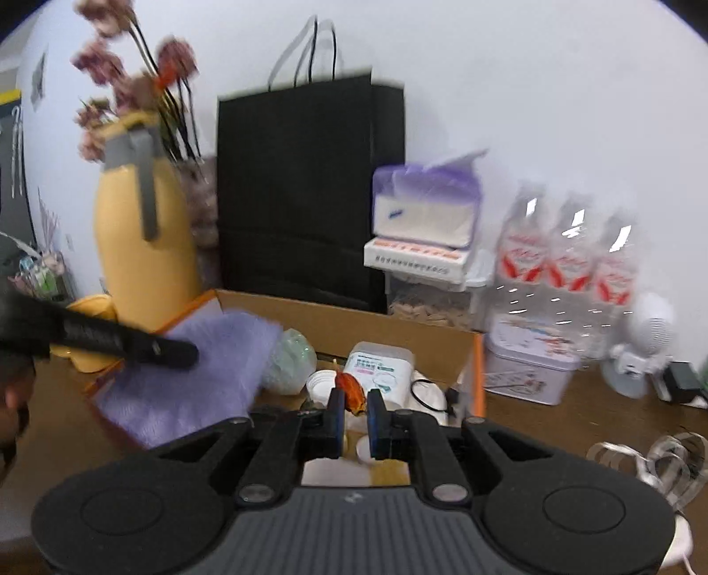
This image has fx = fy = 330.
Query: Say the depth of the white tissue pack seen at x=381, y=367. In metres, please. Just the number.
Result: 0.293
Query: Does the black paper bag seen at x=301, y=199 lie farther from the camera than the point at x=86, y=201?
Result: no
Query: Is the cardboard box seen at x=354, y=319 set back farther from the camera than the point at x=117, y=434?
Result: yes
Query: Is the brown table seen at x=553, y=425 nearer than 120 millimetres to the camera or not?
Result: no
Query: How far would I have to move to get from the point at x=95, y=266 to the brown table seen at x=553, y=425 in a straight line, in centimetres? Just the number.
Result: 146.0
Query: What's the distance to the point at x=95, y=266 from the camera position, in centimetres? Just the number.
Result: 98.8
